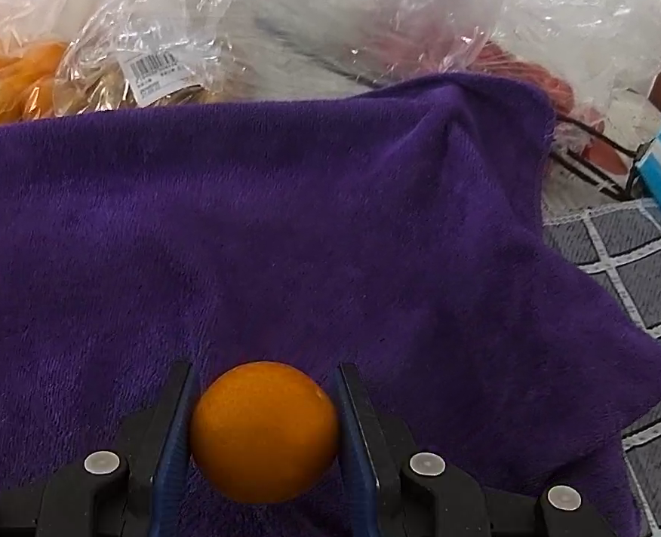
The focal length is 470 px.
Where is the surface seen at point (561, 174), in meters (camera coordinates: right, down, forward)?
(0.123, -0.048, 0.221)

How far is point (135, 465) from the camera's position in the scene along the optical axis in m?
0.072

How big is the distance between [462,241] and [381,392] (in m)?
0.064

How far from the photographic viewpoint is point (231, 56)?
199mm

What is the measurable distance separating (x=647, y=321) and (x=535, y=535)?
14.8 cm

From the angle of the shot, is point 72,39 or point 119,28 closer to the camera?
point 119,28

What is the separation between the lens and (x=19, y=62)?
210 millimetres

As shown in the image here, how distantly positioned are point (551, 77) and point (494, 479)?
240 mm

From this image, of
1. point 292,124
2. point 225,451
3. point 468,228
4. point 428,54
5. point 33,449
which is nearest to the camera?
point 225,451

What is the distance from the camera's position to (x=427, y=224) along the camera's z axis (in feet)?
0.594

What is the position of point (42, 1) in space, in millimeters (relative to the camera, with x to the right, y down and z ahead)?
(-168, -164, 207)

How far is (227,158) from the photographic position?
0.193m

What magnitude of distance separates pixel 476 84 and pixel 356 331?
13.2 centimetres

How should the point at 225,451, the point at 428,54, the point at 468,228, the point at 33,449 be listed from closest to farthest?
the point at 225,451
the point at 33,449
the point at 468,228
the point at 428,54

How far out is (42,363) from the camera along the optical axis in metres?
0.134

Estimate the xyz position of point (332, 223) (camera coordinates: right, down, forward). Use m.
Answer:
(0.001, -0.018, 0.186)

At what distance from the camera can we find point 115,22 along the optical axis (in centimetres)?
19.3

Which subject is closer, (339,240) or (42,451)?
(42,451)

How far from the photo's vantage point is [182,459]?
87 mm

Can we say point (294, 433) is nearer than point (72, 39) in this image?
Yes

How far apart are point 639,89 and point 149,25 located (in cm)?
40.6

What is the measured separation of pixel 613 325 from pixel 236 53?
7.51 inches

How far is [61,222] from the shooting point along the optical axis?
0.575 ft
